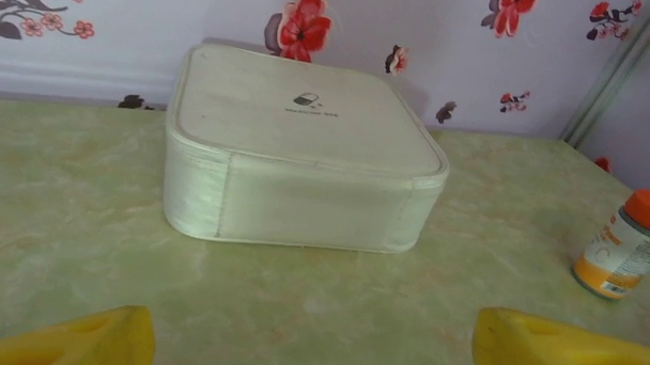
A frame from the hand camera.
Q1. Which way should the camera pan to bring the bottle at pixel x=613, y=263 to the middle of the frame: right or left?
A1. right

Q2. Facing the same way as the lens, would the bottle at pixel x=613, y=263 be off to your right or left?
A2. right

